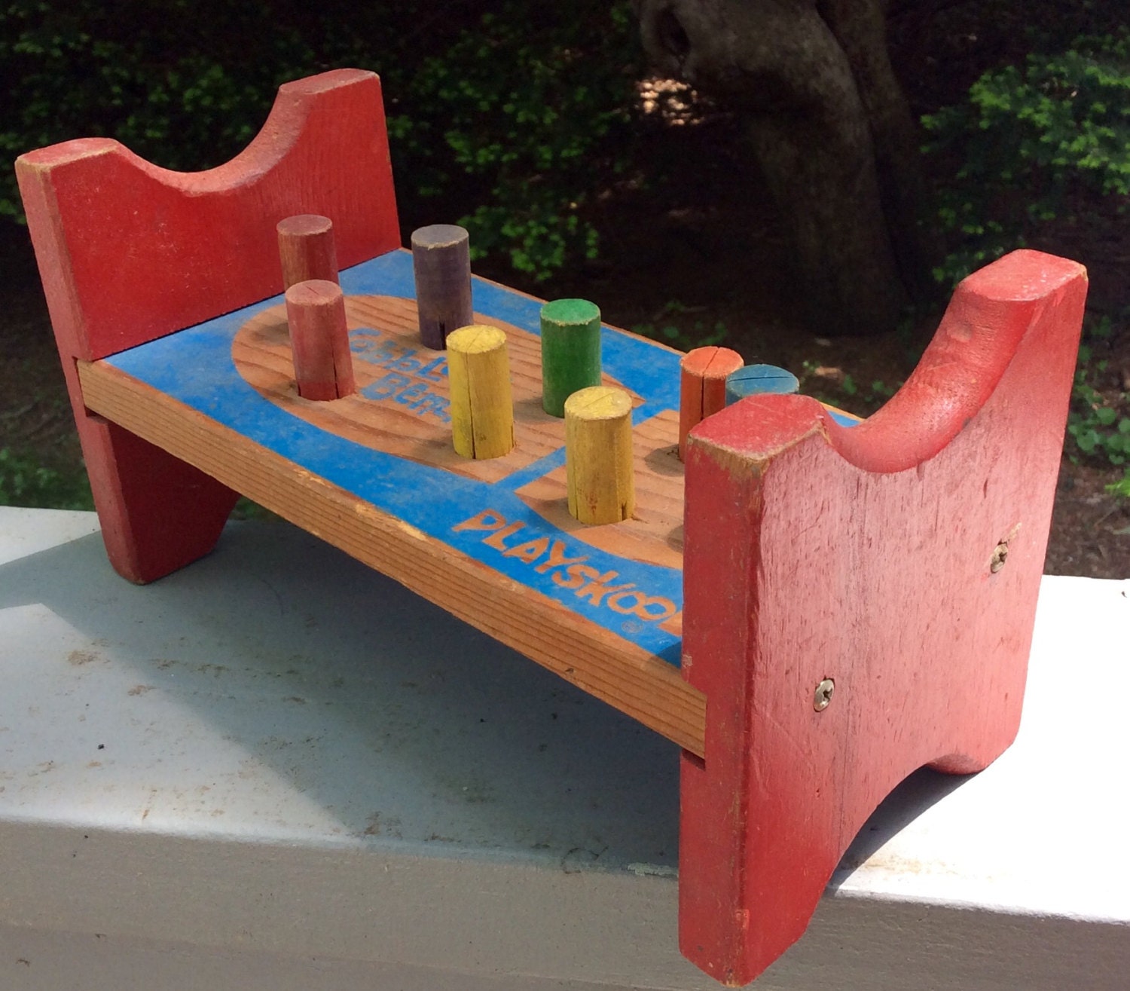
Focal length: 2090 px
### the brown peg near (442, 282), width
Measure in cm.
1.5 centimetres

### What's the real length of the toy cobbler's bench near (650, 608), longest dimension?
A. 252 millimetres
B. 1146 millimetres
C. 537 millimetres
A. 252 millimetres

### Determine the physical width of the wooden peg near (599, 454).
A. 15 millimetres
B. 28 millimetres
A. 15 millimetres

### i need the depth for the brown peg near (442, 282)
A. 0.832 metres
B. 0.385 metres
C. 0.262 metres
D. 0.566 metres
D. 0.566 metres

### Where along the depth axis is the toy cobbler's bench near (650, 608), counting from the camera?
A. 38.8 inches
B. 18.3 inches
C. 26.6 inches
B. 18.3 inches

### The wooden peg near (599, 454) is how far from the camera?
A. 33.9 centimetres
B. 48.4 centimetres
B. 48.4 centimetres

